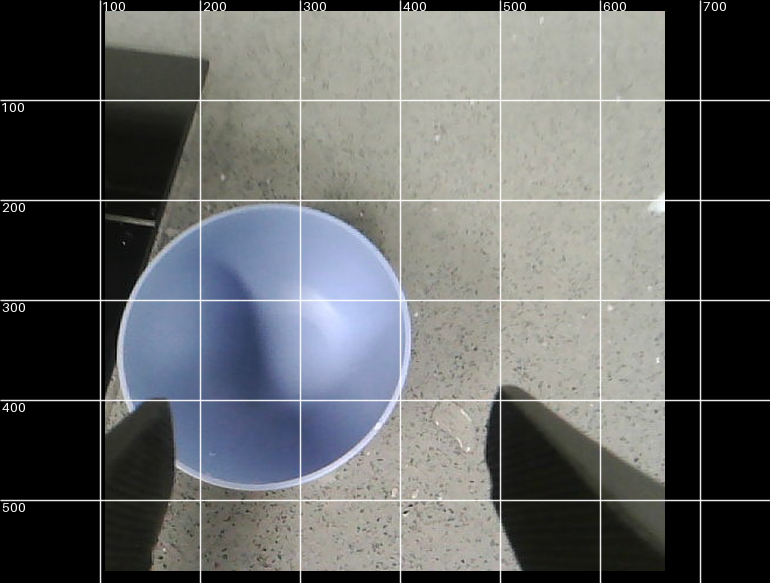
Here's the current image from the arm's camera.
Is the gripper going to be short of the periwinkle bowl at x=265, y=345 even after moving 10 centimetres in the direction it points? yes
